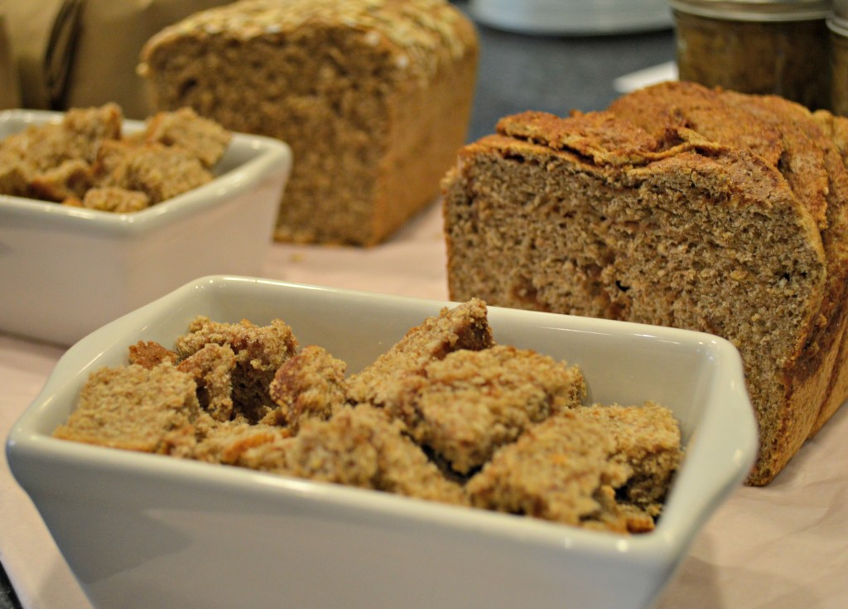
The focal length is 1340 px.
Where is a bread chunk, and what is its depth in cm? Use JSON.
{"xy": [671, 232], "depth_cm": 38.5}
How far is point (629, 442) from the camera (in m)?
0.315
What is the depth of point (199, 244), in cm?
45.8
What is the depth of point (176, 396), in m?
0.318
